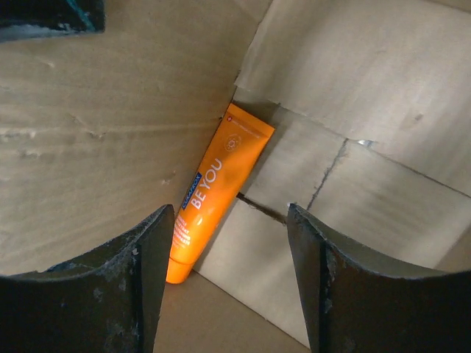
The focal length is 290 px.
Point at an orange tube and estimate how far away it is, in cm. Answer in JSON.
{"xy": [241, 137], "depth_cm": 20.7}
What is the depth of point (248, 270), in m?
0.24
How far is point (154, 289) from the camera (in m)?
0.11
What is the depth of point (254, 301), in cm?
24.2
